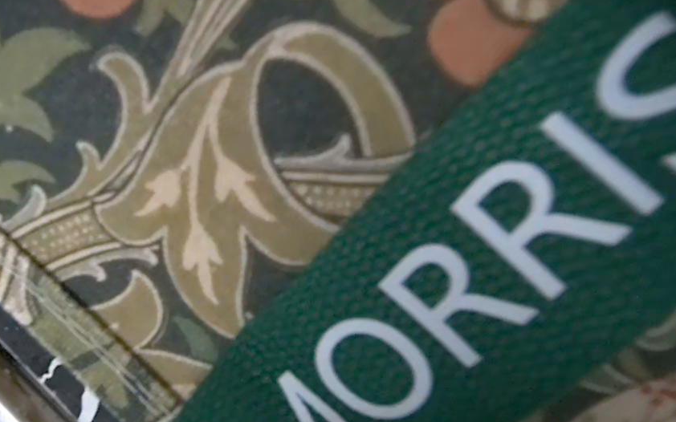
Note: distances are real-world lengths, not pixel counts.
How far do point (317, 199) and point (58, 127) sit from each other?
0.05 metres

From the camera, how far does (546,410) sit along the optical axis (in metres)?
0.10

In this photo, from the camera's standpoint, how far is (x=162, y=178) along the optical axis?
10.1cm

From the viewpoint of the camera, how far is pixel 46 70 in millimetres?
98

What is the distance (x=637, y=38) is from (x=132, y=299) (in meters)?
0.10

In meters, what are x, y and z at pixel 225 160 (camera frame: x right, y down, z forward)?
(-0.022, -0.009, 0.099)

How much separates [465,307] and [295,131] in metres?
0.04

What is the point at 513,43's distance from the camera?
90 millimetres

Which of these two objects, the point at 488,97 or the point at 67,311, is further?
the point at 67,311

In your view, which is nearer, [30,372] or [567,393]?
[567,393]

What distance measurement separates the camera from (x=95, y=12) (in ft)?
0.31

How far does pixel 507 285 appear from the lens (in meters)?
0.09

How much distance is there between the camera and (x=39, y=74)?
0.10 metres

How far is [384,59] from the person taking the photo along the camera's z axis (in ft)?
0.30

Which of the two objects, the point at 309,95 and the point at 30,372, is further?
the point at 30,372

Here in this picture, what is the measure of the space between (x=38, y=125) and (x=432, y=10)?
0.08m

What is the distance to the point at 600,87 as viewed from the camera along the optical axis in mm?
86

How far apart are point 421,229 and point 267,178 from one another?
28 millimetres

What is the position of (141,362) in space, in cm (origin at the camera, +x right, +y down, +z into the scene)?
(-4.4, 3.1, 11.2)

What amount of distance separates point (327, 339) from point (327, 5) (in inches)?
2.11

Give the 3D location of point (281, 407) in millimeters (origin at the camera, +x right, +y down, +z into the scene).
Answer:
(-11, 35, 101)
